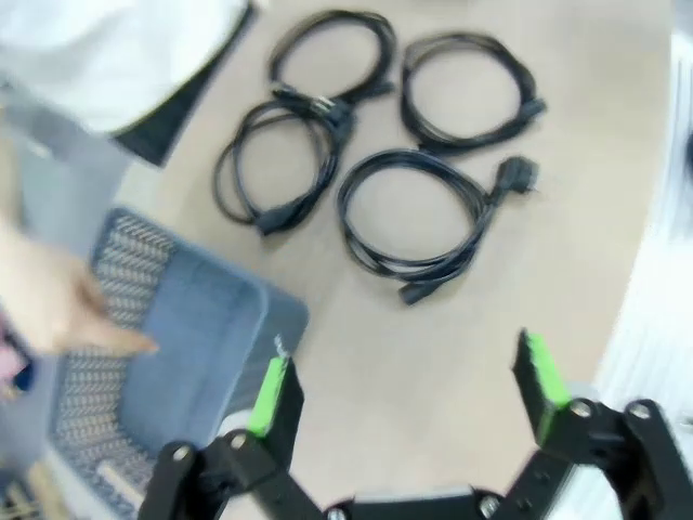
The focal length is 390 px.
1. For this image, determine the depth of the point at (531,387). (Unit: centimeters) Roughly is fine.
11 cm.
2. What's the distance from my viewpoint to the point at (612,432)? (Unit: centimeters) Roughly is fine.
8 cm.
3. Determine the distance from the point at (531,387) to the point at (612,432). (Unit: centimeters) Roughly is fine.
4 cm.
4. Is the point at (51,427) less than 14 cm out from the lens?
No.
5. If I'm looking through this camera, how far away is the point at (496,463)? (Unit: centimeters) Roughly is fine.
35 cm.
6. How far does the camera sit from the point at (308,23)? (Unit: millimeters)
472 mm.
